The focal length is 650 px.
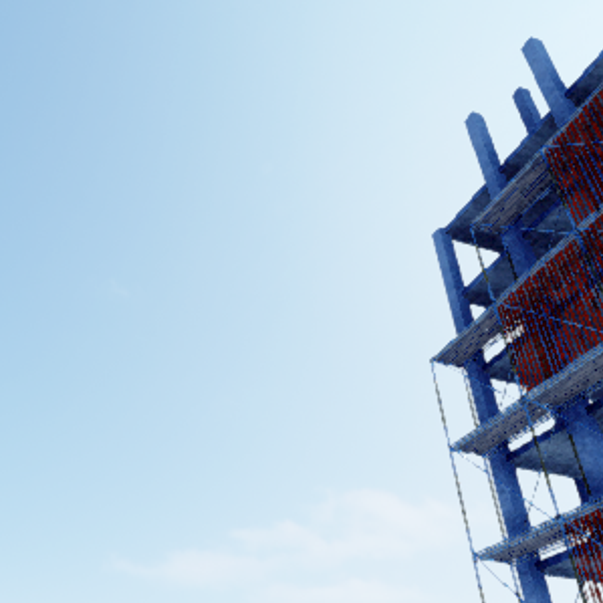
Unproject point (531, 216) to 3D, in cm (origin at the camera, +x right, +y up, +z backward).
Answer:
(1056, 390, -3259)

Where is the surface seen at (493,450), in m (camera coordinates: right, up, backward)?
(7.16, -5.84, -26.00)

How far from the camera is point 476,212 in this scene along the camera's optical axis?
32.1 metres

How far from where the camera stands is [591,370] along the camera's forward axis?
69.5 feet

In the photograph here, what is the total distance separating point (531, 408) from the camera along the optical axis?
23.0m

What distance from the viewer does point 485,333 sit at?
26401mm

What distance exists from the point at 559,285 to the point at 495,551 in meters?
8.89

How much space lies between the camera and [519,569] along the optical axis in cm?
2344

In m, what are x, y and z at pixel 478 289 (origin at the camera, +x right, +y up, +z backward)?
(7.62, 0.44, -30.17)

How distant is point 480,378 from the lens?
27.8 meters

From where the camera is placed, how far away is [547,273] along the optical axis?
23707 mm

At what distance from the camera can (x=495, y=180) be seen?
98.0 ft

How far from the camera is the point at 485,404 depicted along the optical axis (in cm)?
2703

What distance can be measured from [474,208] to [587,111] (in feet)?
30.4

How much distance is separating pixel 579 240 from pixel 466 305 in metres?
8.88

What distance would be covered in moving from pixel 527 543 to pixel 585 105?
1442cm
